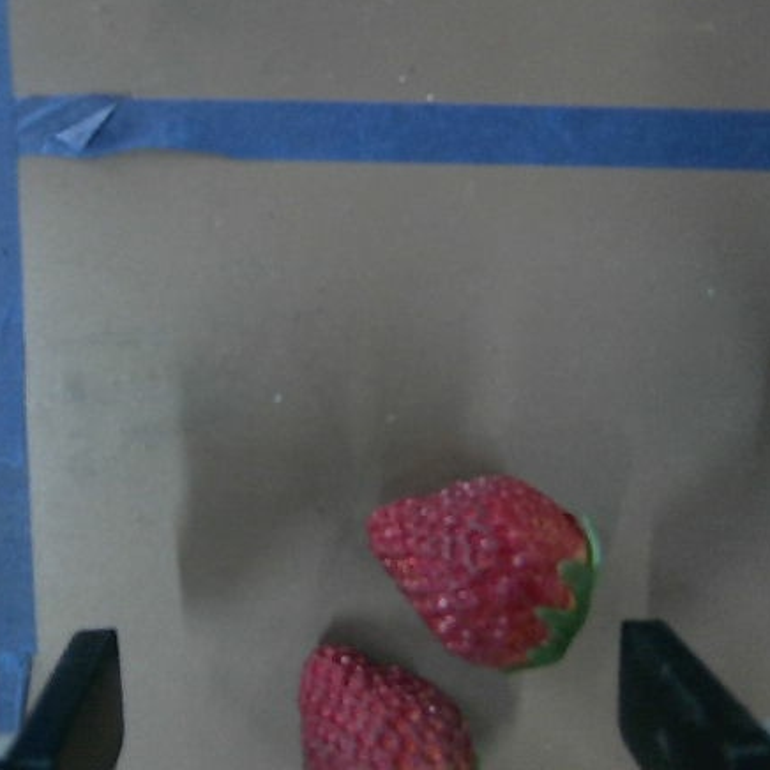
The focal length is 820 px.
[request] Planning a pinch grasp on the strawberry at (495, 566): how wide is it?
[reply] Around 0.030 m across.
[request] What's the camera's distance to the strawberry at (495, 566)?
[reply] Close to 0.131 m.
